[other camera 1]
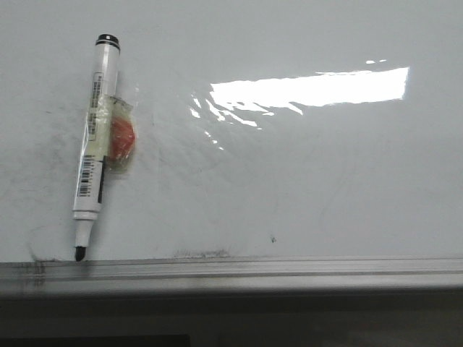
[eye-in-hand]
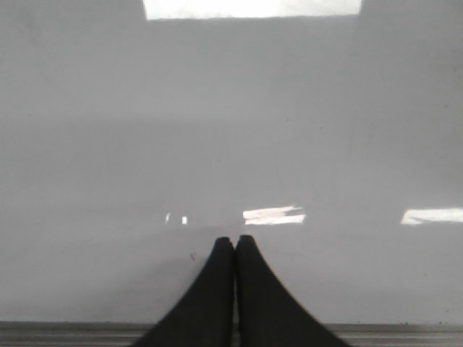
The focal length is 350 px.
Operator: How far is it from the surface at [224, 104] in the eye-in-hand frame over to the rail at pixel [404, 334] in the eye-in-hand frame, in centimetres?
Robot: 12.3
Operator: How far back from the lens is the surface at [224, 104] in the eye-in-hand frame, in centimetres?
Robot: 15.3
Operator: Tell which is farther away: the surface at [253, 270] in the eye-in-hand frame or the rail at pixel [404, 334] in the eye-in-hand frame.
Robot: rail at pixel [404, 334] in the eye-in-hand frame
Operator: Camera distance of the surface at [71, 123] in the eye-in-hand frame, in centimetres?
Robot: 14.9
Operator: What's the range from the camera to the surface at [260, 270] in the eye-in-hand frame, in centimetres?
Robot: 8.9
